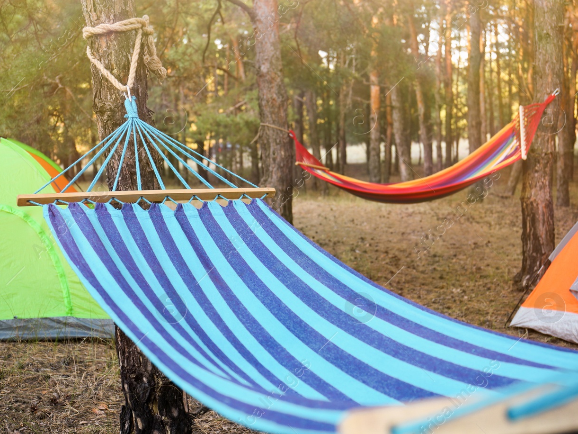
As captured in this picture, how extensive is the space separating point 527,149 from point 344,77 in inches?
279

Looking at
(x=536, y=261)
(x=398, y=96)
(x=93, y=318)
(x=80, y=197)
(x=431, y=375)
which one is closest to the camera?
(x=431, y=375)

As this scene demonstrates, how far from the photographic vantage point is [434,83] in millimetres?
13482

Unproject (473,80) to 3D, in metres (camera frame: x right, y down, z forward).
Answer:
(2.95, -2.18, 8.98)

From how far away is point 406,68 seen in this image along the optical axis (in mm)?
8254

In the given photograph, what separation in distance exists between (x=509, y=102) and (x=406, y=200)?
665 inches

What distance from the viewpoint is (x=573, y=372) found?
2.77ft

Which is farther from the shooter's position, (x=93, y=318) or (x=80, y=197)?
(x=93, y=318)

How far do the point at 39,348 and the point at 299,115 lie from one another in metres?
10.3

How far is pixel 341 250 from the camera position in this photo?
18.1 feet

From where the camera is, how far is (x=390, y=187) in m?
3.70

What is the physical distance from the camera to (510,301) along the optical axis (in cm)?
389

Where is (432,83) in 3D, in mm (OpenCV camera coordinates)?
(3419, -3185, 13291)

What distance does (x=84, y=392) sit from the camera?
2.45 m

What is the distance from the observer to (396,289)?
425 cm

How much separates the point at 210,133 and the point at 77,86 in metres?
6.36

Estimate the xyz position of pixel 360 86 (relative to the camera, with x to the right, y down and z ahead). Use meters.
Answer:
(1.70, -3.11, 13.29)

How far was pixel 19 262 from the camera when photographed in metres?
3.18

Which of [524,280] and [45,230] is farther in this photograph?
[524,280]

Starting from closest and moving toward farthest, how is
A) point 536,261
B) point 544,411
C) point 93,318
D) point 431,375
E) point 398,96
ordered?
point 544,411 → point 431,375 → point 93,318 → point 536,261 → point 398,96

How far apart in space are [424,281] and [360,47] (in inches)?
192

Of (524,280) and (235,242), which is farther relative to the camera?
(524,280)

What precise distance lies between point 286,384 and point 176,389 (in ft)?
2.23
